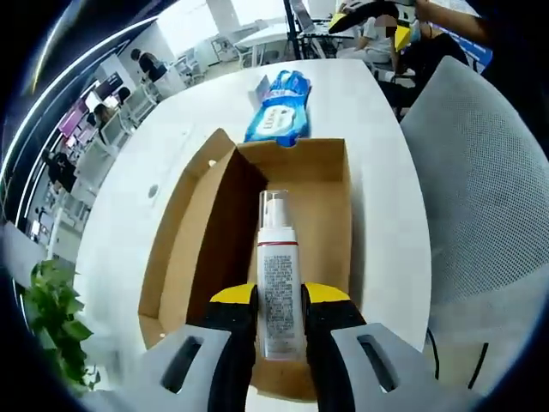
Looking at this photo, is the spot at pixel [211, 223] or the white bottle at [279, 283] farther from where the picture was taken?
Between the spot at pixel [211, 223] and the white bottle at [279, 283], the one lying at greater depth is the spot at pixel [211, 223].
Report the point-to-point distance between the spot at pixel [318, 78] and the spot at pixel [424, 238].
A string stretched from the spot at pixel [318, 78] to the spot at pixel [424, 238] would measure 54.0 centimetres.
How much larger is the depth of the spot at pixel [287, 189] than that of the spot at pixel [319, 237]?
The camera's distance to the spot at pixel [287, 189] is greater than its distance to the spot at pixel [319, 237] by 4.8 centimetres.
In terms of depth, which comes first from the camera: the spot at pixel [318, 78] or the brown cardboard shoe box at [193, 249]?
When the spot at pixel [318, 78] and the brown cardboard shoe box at [193, 249] are compared by distance to the camera, the closer is the brown cardboard shoe box at [193, 249].
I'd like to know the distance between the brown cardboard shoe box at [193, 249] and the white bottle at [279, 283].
As the crow flies, the brown cardboard shoe box at [193, 249] to the white bottle at [279, 283] is 14.1 centimetres.
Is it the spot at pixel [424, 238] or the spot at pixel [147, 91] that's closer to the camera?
Comparing how far the spot at pixel [424, 238] and the spot at pixel [147, 91] are from the camera, the nearer is the spot at pixel [424, 238].
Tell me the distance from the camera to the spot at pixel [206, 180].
Seen from the camera, the spot at pixel [206, 180] lies at a depth of 28.6 centimetres.
